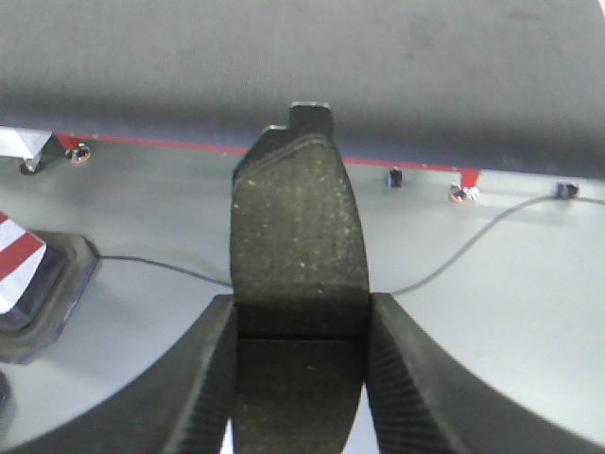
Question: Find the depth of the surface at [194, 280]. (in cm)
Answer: 132.6 cm.

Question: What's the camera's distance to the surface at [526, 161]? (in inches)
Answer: 19.8 in.

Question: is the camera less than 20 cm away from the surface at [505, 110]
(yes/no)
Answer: No.

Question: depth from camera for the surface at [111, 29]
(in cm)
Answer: 61.4 cm.

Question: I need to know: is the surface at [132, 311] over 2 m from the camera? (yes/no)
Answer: No.

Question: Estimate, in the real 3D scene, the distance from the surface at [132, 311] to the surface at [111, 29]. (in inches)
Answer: 33.9 in.

